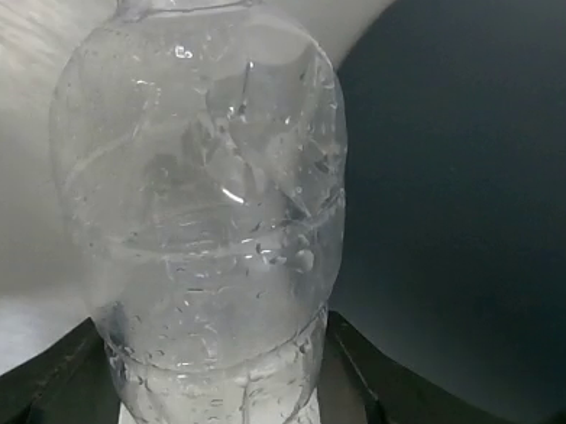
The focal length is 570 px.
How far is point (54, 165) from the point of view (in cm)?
13.6

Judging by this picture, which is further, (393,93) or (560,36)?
(393,93)

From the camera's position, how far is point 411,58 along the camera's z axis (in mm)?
173

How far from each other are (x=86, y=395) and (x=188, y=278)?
0.098 feet

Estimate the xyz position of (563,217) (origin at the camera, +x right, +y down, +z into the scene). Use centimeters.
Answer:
(6.1, 0.1, 12.8)

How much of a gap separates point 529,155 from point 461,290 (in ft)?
0.119

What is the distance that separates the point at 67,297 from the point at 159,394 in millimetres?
50

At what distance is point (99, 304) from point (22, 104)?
0.050 meters

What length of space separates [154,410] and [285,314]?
0.035 metres

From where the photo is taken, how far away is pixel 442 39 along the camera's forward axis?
0.172 m

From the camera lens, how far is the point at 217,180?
0.105 meters

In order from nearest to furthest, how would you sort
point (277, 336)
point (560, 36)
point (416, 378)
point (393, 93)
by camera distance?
1. point (416, 378)
2. point (277, 336)
3. point (560, 36)
4. point (393, 93)

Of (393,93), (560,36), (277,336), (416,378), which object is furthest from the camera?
(393,93)

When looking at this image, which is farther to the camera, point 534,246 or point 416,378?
point 534,246

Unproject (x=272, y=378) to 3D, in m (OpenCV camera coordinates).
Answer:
(-0.002, 0.036, 0.121)

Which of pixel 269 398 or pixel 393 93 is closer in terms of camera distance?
pixel 269 398

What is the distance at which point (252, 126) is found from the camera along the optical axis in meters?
0.106

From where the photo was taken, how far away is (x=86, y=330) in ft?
0.398

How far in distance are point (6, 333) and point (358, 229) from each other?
4.06 inches

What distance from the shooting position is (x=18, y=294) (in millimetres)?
141

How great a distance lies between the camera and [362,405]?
88 millimetres

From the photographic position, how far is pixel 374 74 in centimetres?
17.9

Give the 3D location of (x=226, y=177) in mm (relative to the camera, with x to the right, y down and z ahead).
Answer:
(-11, -6, 106)
